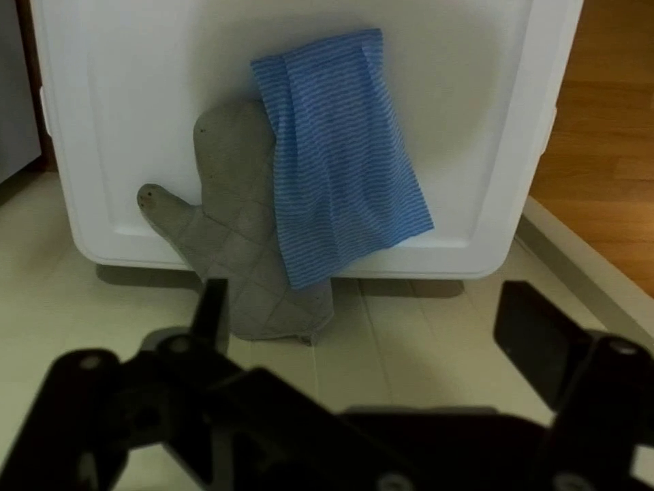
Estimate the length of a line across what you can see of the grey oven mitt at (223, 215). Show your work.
Actual size ≈ 27.3 cm
Edges: (193, 137), (271, 339)
Size in pixels = √((271 − 193)² + (339 − 137)²) = 217 px
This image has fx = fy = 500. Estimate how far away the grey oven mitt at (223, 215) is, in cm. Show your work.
Depth = focal length × actual size ÷ size in pixels = 500 × 27.3 ÷ 217 = 62.9 cm
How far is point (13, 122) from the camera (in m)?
1.052
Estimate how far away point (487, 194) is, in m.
0.607
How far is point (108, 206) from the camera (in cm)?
62.2
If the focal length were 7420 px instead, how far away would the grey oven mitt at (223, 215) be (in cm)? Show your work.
Depth = focal length × actual size ÷ size in pixels = 7420 × 27.3 ÷ 217 = 933.5 cm
